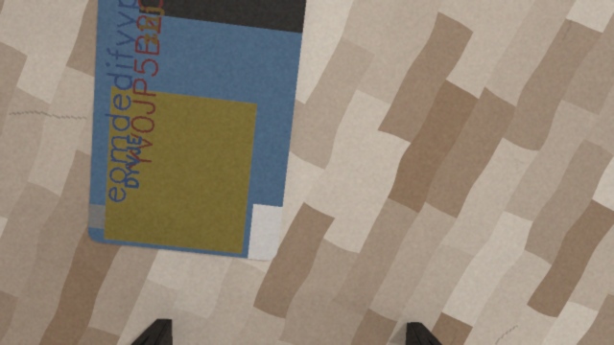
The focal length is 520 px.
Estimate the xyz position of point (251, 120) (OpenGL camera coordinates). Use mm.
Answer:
(-15, 14, -143)

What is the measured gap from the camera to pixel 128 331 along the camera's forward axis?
0.510 ft

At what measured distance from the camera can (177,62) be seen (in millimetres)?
140

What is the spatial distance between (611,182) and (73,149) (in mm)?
152

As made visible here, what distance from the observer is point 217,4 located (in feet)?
0.45

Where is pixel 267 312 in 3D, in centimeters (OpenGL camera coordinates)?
(-1.2, -4.2, -15.5)

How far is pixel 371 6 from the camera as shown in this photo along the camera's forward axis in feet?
0.46

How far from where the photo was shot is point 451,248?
0.15 metres

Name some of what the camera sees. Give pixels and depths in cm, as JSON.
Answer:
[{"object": "card", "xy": [193, 124], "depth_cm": 14.3}]

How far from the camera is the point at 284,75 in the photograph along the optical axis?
14.1 centimetres

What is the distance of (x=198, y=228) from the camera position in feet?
0.49

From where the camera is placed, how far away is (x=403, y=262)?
0.15 meters
